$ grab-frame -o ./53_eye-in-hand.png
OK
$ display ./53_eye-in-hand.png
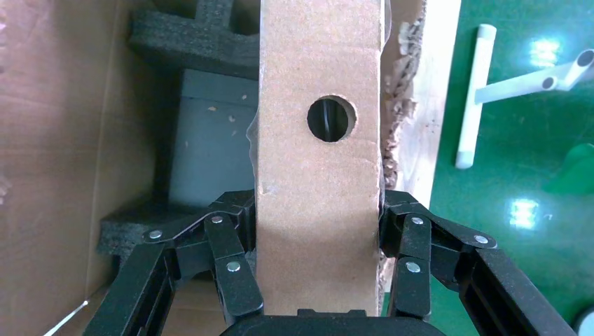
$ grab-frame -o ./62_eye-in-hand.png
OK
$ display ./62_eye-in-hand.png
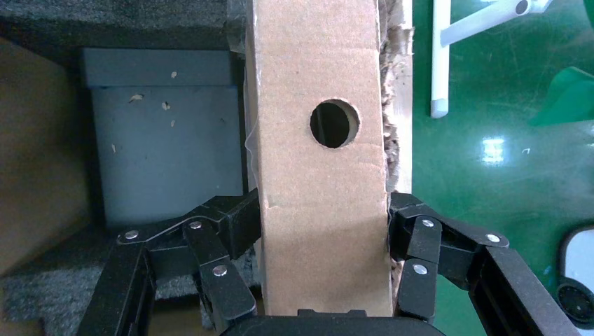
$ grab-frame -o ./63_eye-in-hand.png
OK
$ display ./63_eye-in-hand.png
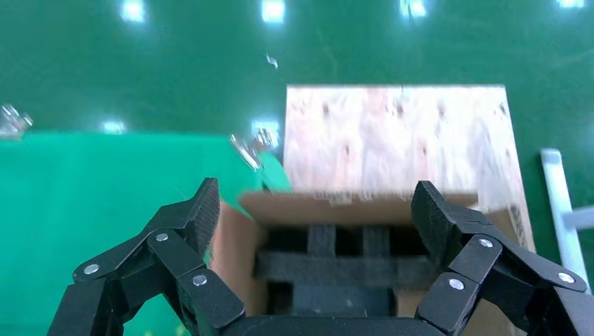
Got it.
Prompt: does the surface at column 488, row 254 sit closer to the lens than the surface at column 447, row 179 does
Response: yep

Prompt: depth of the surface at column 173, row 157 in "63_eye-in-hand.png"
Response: 19.7 in

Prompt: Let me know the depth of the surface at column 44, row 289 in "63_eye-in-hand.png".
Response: 17.8 in

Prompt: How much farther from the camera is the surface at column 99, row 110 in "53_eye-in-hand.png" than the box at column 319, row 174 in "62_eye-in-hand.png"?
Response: 8.2 in

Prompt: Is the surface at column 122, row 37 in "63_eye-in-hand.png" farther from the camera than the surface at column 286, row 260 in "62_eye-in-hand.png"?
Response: yep

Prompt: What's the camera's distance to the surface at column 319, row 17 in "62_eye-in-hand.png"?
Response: 4.7 in

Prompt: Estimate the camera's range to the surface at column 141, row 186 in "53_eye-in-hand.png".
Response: 17.5 in

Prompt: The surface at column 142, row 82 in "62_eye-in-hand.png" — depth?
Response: 13.6 in

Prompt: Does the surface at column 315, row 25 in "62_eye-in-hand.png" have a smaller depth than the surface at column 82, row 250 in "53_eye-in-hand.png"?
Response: yep

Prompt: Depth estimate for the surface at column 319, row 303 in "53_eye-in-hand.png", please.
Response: 5.0 in

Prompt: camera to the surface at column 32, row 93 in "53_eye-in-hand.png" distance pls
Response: 9.3 in

